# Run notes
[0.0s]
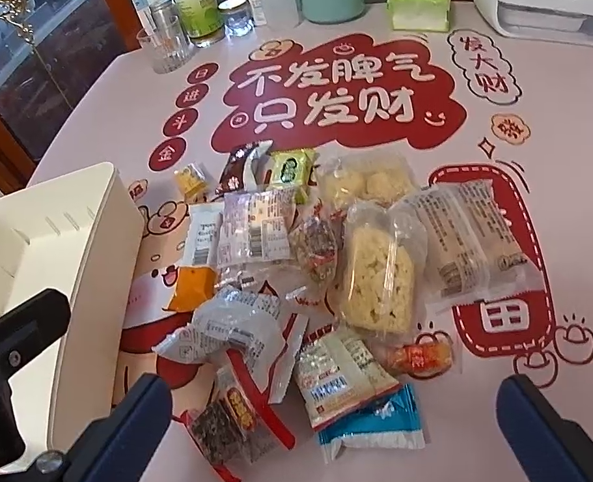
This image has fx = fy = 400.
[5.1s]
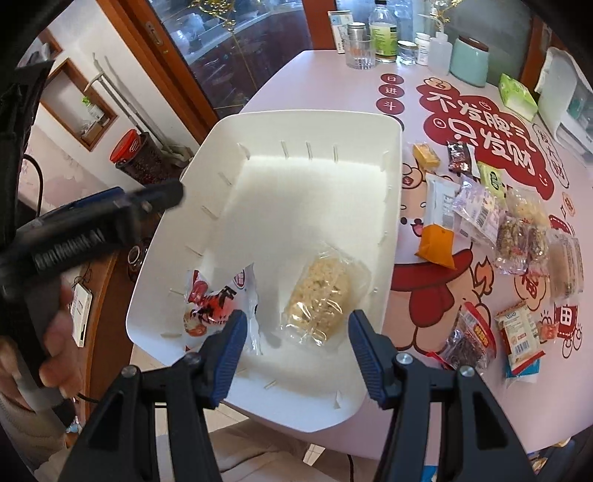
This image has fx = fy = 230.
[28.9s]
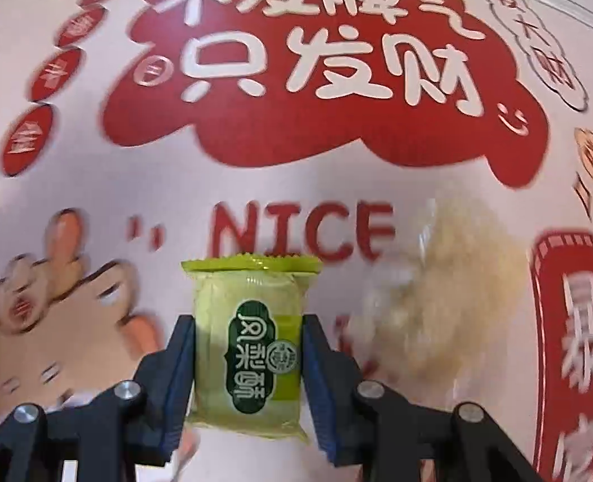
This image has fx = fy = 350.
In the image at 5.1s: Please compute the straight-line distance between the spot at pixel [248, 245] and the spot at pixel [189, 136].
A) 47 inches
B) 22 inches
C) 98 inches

A) 47 inches

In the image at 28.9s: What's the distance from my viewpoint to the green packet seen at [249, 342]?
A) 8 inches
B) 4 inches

B) 4 inches

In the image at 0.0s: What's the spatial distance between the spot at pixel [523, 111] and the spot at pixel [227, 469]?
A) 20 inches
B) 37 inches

A) 20 inches

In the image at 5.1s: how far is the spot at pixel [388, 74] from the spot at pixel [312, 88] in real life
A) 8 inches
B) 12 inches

A) 8 inches

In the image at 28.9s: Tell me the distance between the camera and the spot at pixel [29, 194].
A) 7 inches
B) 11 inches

A) 7 inches

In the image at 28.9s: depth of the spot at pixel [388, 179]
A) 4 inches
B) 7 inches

B) 7 inches

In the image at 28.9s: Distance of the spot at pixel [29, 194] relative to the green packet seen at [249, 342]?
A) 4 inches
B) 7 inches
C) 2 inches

B) 7 inches

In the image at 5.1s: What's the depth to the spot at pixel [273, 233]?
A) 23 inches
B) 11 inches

B) 11 inches

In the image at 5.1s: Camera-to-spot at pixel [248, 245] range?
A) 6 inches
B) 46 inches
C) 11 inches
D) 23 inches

C) 11 inches

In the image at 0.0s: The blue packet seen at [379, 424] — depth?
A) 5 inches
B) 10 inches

B) 10 inches

